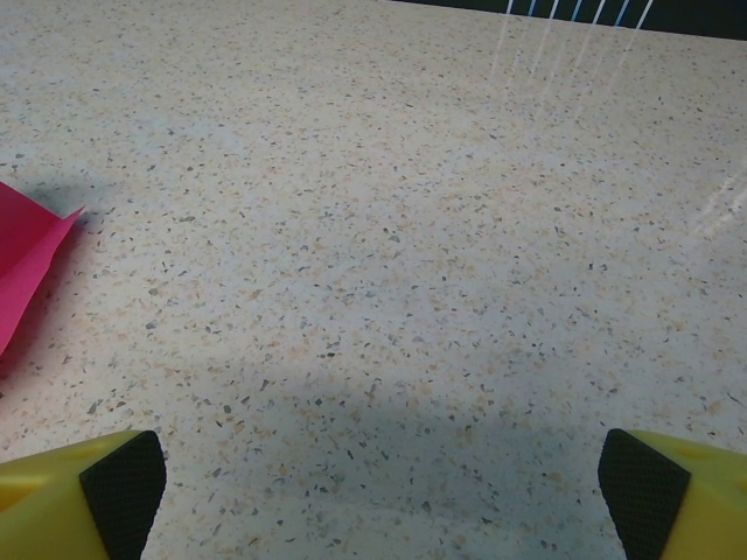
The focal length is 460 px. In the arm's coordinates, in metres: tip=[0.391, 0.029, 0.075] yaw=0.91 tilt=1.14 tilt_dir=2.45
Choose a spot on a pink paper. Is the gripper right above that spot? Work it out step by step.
Pink paper: pixel (32, 232)
Going straight down, the gripper lands at: (367, 525)
Gap right in the picture ≈ -0.151 m
Gap up in the picture ≈ 0.113 m
Picture right, in the arm's axes = (cos(yaw), sin(yaw)) = (cos(0.91), sin(0.91)) = (0.614, 0.790)
Picture up, in the arm's axes = (-sin(yaw), cos(yaw)) = (-0.790, 0.614)
Move = gap right * picture right + gap up * picture up = -0.151 * (0.614, 0.790) + 0.113 * (-0.790, 0.614) = (-0.182, -0.050) m
Goal = tip + move = (0.391, 0.029) + (-0.182, -0.050) = (0.209, -0.021) m
Length of the move = sqrt((-0.182)^2 + (-0.050)^2) = 0.189 m
Lined up (within 0.02 m)? 0.189 >= 0.02, so no
